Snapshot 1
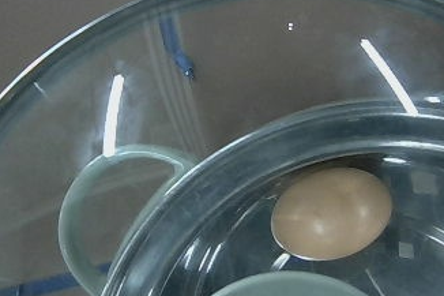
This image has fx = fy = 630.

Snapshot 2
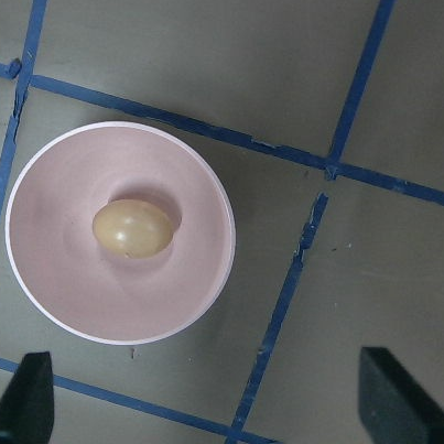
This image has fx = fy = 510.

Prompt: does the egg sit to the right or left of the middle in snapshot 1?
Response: Right.

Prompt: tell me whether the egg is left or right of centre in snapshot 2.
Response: Left.

